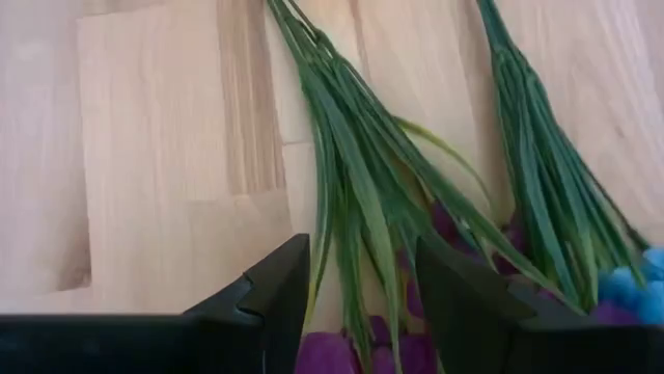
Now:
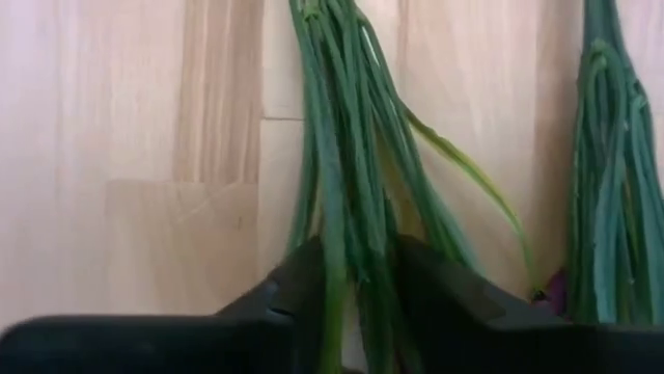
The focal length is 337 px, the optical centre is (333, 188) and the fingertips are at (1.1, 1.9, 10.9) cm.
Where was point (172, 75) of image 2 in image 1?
[220, 126]
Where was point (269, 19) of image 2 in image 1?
[276, 75]
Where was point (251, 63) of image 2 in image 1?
[269, 109]
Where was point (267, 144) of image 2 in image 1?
[288, 161]
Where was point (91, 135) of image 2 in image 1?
[175, 174]
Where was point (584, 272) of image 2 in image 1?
[525, 203]
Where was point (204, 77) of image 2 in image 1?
[240, 124]
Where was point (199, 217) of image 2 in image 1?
[251, 217]
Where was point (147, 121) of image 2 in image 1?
[208, 159]
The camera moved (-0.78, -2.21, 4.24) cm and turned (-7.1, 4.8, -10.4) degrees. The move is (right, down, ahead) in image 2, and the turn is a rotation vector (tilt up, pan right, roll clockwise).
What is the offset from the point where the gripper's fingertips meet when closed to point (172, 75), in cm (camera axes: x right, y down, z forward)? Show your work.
Match in image 1: (220, 126)
Lens distortion: small
Without the rotation = (220, 126) rotated by (7.1, -4.8, 10.4) degrees = (201, 55)
Shift in x = 201 - 172 = 29 px
Pixels from centre = 201 - 333 = -132 px
Depth = (focal length · move right - pixels from centre · move ahead) / shift = (337 · (-0.78) - (-132) · 4.24) / 29 = (-262.86 - (-559.68)) / 29 = 296.82 / 29 = 10.2 cm
Right of the camera = (x - centre x) · depth / focal length = (172 - 333) · 10.2 / 337 = -4.9 cm
Down from the camera = (y - centre y) · depth / focal length = (75 - 188) · 10.2 / 337 = -3.4 cm
Offset = (right, down, depth) - fingertips = (-4.9, -3.4, 10.2) - (1.1, 1.9, 10.9) = (-6.0, -5.3, -0.7) cm
Would the fingertips close on that exact spot? no
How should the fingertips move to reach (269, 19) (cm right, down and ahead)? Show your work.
Match in image 1: (276, 75)
Lens distortion: small
Without the rotation = (276, 75) rotated by (7.1, -4.8, 10.4) degrees = (270, 12)
Shift in y = 12 - 19 = -7 px, too small to triangulate
Depth by eye ≈ 10.2 cm
Right of the camera = (x - centre x) · depth / focal length = (269 - 333) · 10.2 / 337 = -1.9 cm
Down from the camera = (y - centre y) · depth / focal length = (19 - 188) · 10.2 / 337 = -5.1 cm
Offset = (right, down, depth) - fingertips = (-1.9, -5.1, 10.2) - (1.1, 1.9, 10.9) = (-3.0, -7.0, -0.7) cm
Would the fingertips close on that exact spot? no
